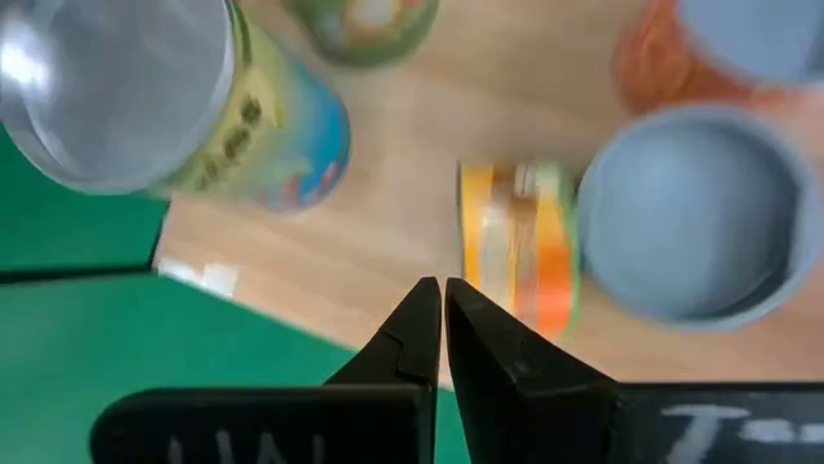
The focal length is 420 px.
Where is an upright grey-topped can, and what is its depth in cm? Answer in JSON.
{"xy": [695, 208], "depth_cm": 12.5}
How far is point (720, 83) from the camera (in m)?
0.12
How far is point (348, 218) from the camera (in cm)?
19.4
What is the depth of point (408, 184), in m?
0.19
